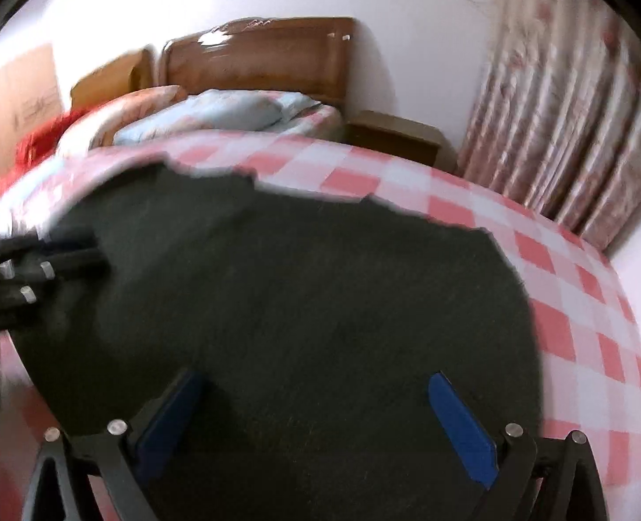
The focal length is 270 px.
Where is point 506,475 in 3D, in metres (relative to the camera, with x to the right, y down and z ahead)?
(0.048, 0.051, 0.039)

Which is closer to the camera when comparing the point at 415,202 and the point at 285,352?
the point at 285,352

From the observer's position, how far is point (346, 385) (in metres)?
0.12

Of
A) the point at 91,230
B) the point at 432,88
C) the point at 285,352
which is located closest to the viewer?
the point at 285,352

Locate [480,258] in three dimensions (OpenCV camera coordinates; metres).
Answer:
(0.128, -0.005, 0.190)

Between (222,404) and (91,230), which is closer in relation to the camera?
(222,404)

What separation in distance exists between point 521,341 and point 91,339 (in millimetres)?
270

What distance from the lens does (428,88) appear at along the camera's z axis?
1260mm

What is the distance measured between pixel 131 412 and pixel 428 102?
175.8 centimetres

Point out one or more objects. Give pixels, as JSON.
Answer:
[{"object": "wooden headboard", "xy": [265, 50]}]

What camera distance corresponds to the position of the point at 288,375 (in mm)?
118

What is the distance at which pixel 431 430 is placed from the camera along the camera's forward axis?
0.324ft

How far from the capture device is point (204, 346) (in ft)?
0.41

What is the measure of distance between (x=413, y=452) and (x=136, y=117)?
4.783ft

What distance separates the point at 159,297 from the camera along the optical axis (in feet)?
0.47

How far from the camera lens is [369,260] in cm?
17.8

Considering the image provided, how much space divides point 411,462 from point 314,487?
0.144 ft

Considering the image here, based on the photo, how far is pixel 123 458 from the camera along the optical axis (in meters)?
0.04
